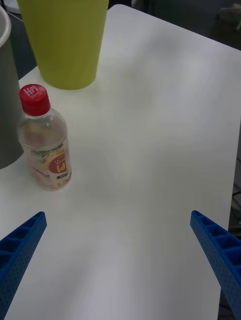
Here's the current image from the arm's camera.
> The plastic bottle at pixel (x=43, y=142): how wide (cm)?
6.1 centimetres.
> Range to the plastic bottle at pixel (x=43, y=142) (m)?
0.255 metres.
